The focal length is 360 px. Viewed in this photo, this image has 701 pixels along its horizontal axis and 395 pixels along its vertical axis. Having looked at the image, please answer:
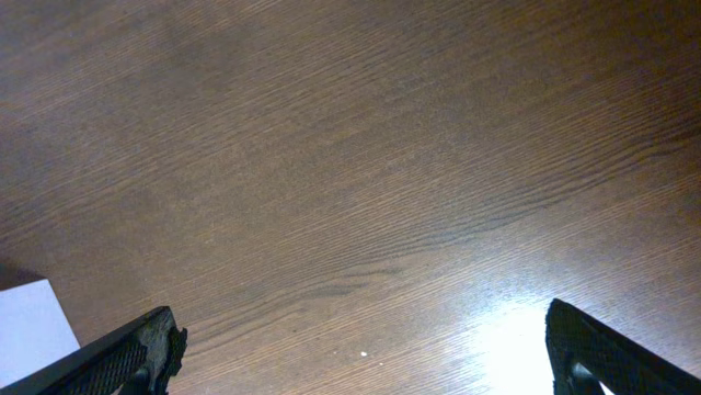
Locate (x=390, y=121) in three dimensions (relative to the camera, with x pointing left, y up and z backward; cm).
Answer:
(-4.0, 7.0, -33.1)

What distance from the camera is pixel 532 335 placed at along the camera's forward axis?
0.329m

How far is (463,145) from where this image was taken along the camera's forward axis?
12.94 inches

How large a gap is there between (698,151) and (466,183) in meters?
0.212

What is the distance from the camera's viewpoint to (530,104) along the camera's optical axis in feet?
1.070

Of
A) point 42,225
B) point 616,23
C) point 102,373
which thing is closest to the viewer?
point 102,373

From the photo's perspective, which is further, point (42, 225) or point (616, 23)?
point (42, 225)

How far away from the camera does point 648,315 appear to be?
325 mm

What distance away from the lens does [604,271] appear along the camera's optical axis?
1.069ft

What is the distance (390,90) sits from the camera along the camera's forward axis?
1.084ft

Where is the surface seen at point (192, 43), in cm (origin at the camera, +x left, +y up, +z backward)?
(14.8, 14.6, -33.7)

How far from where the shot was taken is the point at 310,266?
0.336 meters

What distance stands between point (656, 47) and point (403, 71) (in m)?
0.231

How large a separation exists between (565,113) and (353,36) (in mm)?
209

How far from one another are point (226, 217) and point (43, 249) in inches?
7.33

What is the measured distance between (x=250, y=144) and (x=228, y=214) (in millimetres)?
70

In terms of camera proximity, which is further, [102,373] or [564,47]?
[564,47]

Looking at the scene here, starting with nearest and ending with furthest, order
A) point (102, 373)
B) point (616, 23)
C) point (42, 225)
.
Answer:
point (102, 373)
point (616, 23)
point (42, 225)

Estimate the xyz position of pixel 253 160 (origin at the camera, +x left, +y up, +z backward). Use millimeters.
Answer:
(89, 34, -336)

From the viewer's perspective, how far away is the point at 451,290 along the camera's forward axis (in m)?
0.331

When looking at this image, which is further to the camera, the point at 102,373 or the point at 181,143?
the point at 181,143

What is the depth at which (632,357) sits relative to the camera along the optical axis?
0.066m

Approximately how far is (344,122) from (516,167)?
0.165 metres
